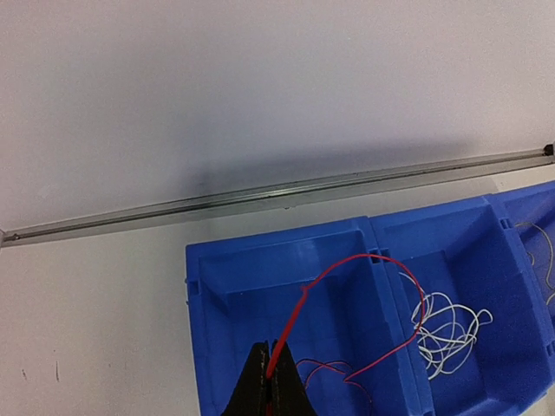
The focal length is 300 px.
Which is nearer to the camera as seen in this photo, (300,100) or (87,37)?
(87,37)

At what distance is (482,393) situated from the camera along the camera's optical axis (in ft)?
0.77

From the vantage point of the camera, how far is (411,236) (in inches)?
10.58

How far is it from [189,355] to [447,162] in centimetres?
48.3

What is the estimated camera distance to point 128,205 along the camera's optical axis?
0.40 m

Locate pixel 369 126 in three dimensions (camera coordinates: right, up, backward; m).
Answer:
(0.127, 0.097, -0.350)

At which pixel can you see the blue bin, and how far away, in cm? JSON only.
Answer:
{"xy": [234, 321], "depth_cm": 29.9}

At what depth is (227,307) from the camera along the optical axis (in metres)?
0.30

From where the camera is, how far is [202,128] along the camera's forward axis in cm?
31.0

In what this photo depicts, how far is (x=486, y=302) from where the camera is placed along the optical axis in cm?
25.3

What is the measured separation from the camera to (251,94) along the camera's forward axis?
285mm

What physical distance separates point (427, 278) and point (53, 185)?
19.72 inches

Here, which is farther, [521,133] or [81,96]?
[521,133]

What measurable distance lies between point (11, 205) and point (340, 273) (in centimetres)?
48.3

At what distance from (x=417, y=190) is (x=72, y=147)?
0.46m

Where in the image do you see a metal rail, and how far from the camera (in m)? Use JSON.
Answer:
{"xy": [260, 197], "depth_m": 0.412}

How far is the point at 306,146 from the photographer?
0.37 metres

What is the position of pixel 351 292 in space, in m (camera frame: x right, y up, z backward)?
(0.081, -0.088, -0.275)

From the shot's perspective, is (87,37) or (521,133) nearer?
(87,37)
